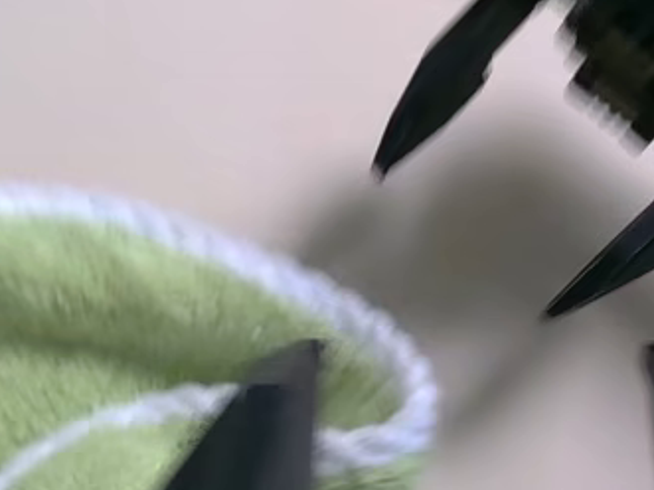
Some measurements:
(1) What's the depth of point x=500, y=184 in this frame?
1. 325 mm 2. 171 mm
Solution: 1
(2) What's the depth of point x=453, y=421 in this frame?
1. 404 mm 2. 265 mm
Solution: 2
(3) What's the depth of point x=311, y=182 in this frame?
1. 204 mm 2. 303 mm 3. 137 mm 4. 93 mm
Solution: 2
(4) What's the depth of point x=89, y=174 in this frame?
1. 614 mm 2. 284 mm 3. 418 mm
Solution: 2
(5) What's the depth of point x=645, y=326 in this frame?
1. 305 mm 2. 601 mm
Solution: 1
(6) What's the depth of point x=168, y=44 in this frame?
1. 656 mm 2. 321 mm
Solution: 2
